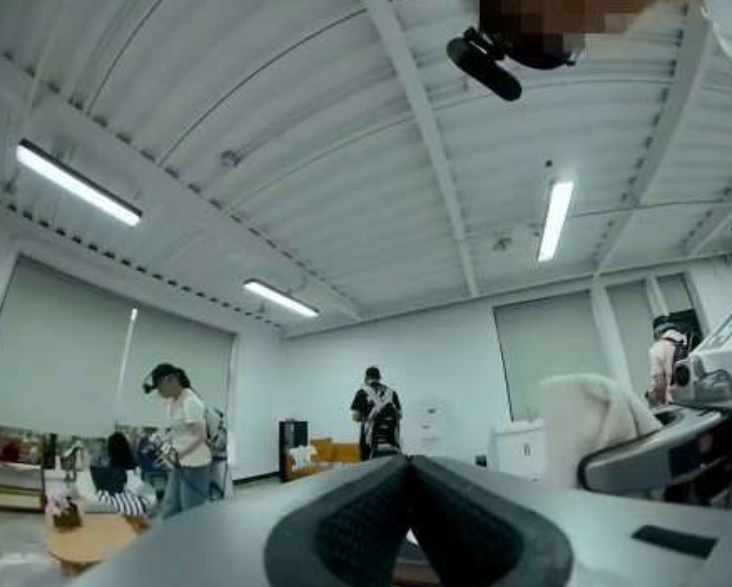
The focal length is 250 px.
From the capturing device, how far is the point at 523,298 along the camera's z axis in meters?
3.599

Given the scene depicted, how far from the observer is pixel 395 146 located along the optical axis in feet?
5.981

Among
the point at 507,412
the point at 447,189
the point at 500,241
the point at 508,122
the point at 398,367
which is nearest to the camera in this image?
the point at 508,122

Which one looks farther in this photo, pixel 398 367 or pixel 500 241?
pixel 398 367

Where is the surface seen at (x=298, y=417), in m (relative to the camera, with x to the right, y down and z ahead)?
(-1.390, 2.373, 4.564)

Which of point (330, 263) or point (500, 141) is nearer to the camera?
point (500, 141)

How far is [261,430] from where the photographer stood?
168.15 inches

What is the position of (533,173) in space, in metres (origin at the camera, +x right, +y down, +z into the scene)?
(1.419, -1.121, 1.865)

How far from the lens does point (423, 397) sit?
371.6 centimetres

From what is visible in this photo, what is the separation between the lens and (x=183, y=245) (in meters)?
2.761

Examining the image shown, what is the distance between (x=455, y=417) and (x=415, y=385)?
829mm

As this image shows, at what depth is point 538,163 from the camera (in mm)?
1769

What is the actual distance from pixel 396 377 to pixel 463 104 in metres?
3.738

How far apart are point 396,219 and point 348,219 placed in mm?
485

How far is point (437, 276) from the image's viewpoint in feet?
11.647

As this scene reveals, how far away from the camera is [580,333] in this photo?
10.027ft

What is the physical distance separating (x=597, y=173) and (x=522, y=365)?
2.815m

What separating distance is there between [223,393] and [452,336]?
13.436 feet

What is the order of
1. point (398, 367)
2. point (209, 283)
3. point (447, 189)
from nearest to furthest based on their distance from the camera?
1. point (447, 189)
2. point (209, 283)
3. point (398, 367)

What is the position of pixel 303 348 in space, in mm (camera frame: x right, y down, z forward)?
(-1309, 1111, 5122)

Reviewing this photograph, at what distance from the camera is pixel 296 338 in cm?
528.9

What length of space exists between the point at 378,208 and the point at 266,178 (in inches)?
40.46

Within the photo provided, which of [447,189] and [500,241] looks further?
[500,241]
